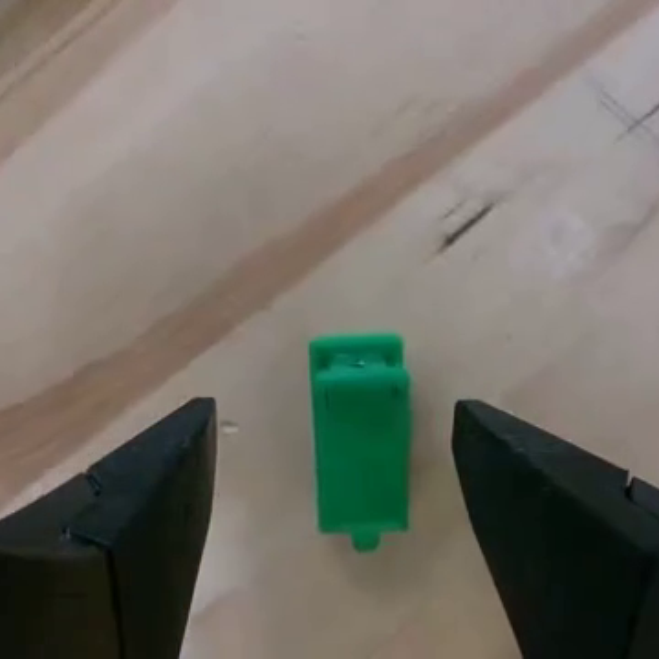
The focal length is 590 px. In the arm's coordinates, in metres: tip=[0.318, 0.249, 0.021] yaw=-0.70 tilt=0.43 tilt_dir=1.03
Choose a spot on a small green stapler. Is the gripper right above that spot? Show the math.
Small green stapler: at (359, 434)
Spot straight below the gripper: (337, 438)
Offset right in the picture: about 0.004 m
Offset up in the picture: about 0.001 m
Picture right, in the arm's axes = (cos(yaw), sin(yaw)) = (cos(-0.70), sin(-0.70)) = (0.765, -0.644)
Picture up, in the arm's axes = (-sin(yaw), cos(yaw)) = (0.644, 0.765)
Move = offset right * picture right + offset up * picture up = 0.004 * (0.765, -0.644) + 0.001 * (0.644, 0.765) = (0.004, -0.002) m
Target = tip + move = (0.318, 0.249) + (0.004, -0.002) = (0.322, 0.247) m
Length of the move = sqrt(0.004^2 + (-0.002)^2) = 0.004 m
Lined up (within 0.02 m)? 0.004 < 0.02, so yes
